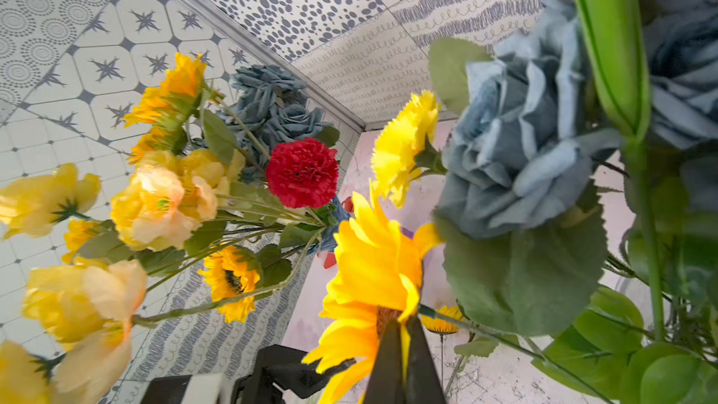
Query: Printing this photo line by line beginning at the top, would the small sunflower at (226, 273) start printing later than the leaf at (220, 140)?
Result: yes
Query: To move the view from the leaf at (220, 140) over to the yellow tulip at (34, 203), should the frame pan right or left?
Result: left
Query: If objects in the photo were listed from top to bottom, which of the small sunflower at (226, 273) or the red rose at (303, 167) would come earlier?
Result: the red rose
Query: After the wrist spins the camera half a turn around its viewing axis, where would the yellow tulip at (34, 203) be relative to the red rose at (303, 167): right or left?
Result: right
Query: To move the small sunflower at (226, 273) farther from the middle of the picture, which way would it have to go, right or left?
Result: left
